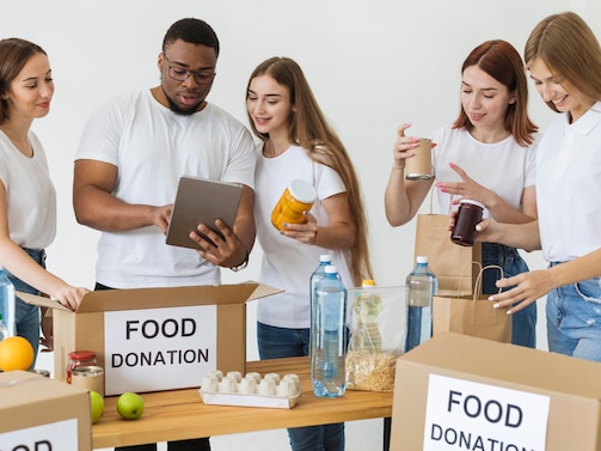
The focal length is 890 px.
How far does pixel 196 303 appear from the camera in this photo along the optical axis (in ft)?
6.25

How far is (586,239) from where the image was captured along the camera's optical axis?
2072 millimetres

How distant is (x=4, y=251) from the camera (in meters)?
2.12

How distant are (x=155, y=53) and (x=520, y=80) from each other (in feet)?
7.17

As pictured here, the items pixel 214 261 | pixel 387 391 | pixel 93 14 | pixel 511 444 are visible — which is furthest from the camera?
pixel 93 14

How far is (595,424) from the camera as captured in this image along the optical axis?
1418 mm

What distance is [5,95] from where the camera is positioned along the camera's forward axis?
2.47 m

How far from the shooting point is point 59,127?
4.09m

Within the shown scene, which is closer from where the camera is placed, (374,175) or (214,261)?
(214,261)

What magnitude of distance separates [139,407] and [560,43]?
1226 millimetres

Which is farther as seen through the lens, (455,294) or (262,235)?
(262,235)

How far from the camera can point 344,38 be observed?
4.57 m

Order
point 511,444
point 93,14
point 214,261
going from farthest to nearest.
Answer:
1. point 93,14
2. point 214,261
3. point 511,444

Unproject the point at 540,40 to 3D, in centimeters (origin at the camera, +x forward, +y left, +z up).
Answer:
(205, -55, 43)

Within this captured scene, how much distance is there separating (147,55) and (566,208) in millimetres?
2593

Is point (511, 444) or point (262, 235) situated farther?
point (262, 235)

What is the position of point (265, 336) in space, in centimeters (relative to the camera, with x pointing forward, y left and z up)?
(261, 10, -33)

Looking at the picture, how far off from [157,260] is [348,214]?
1.87 ft

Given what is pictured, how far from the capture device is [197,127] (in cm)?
252

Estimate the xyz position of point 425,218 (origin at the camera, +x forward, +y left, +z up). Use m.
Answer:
(2.24, -0.32, 0.02)

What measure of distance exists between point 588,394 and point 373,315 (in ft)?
1.96

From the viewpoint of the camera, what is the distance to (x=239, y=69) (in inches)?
171

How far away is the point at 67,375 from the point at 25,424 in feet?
1.37
